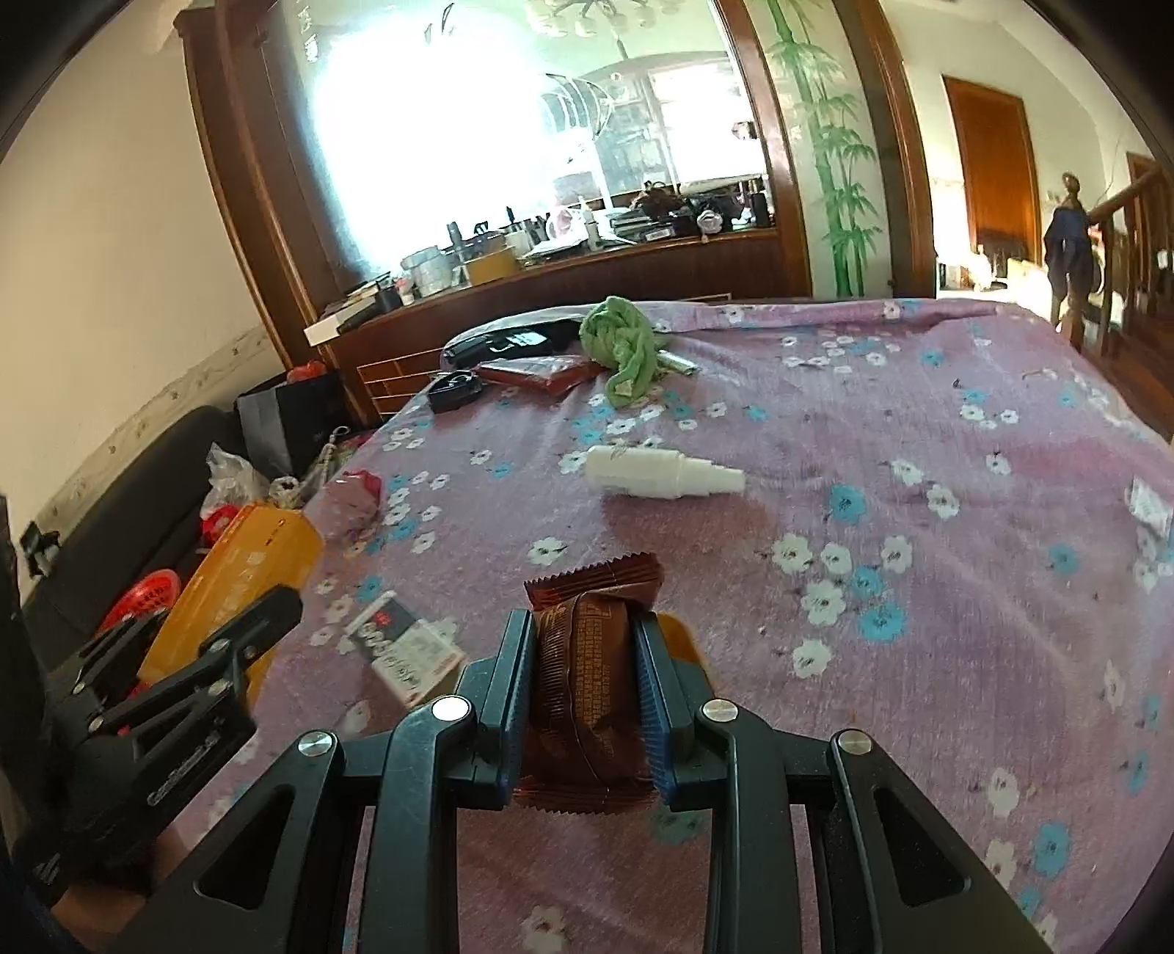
In an upside-down mirrored copy of this picture, flipped only top to bottom, which half holds the part of the purple flowered cloth at pixel (931, 568): left or right?
Answer: Right
Turning the image 90 degrees counterclockwise, in which half would the purple flowered cloth at pixel (931, 568) land, bottom or top?
Answer: Top
